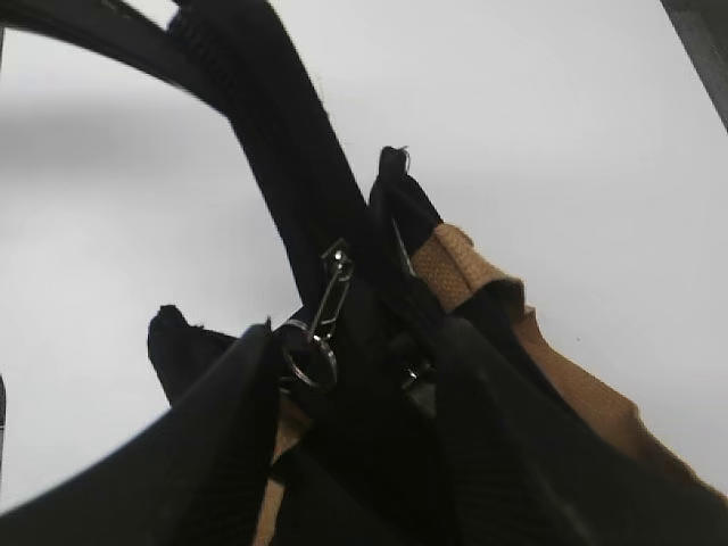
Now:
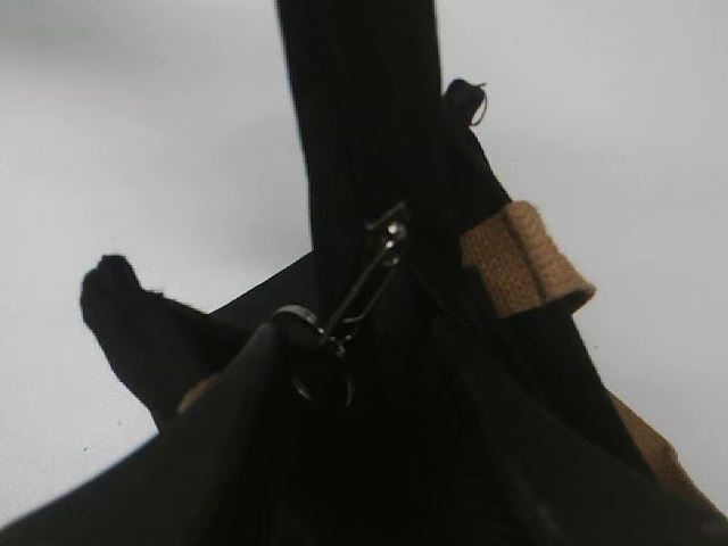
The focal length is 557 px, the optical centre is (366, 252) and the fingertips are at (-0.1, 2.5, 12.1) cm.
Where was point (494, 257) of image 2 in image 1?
[436, 268]
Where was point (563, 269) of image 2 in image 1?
[480, 266]
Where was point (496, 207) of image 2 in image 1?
[429, 231]
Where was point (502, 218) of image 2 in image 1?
[435, 238]
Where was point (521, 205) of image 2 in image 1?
[444, 227]
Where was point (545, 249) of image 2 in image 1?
[465, 255]
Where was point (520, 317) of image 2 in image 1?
[461, 309]
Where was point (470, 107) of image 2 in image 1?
[398, 165]
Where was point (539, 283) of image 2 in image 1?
[466, 280]
